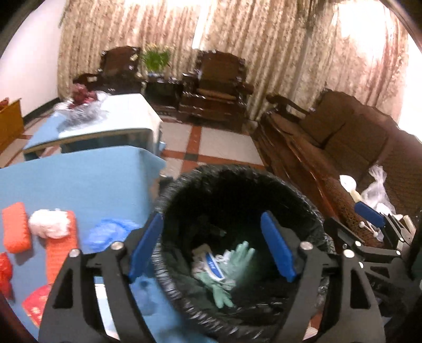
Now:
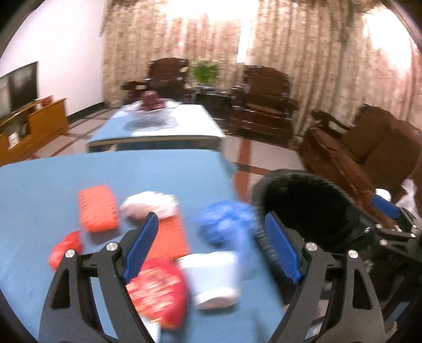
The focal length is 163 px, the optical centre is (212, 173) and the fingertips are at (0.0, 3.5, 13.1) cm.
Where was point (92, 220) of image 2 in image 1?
[10, 241]
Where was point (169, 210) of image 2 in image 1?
[63, 229]
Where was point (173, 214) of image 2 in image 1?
[67, 233]
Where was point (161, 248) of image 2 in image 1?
[51, 273]
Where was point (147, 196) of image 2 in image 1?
[42, 214]
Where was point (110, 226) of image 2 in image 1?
[24, 247]
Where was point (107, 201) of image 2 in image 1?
[20, 220]
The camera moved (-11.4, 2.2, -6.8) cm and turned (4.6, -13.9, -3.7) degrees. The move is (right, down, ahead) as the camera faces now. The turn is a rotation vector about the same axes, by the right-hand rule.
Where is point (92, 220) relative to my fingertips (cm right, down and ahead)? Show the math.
Match in image 1: (10, 241)
Lens distortion: too large to triangulate
Depth by eye ≈ 20.9 cm
Right of the camera ≈ -20.0 cm
Down from the camera ≈ 7.9 cm
Offset = (right, down, depth) - fingertips = (-20.0, 7.9, 20.9) - (0.0, 3.5, 13.1) = (-20.0, 4.4, 7.8) cm
Is that point where the fingertips would close? no
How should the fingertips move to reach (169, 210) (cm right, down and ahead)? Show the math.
Match in image 1: (63, 229)
Lens distortion: too large to triangulate
Depth by eye ≈ 26.7 cm
Right of the camera ≈ -7.3 cm
Down from the camera ≈ 6.3 cm
Offset = (right, down, depth) - fingertips = (-7.3, 6.3, 26.7) - (0.0, 3.5, 13.1) = (-7.3, 2.8, 13.6) cm
Is that point where the fingertips would close? no
